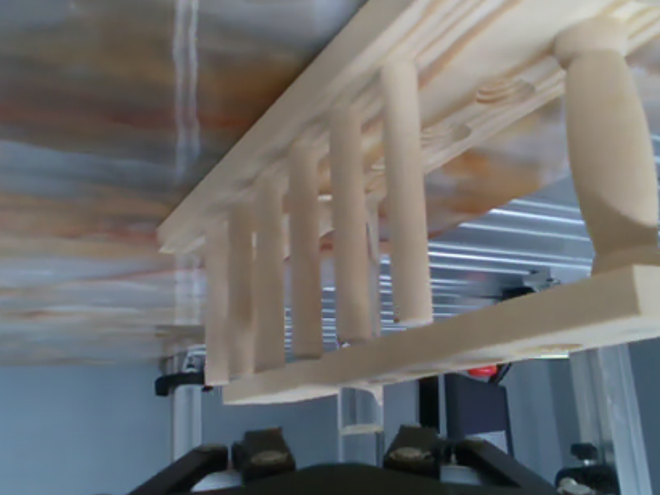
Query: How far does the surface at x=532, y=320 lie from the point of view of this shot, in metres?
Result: 0.16
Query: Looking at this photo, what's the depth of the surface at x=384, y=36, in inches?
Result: 7
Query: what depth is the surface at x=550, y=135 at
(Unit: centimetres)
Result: 26
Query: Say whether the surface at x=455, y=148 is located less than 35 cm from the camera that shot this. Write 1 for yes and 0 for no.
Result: 1
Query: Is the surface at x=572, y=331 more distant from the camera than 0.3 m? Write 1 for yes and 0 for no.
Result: 0
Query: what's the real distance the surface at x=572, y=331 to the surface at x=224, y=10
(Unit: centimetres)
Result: 11
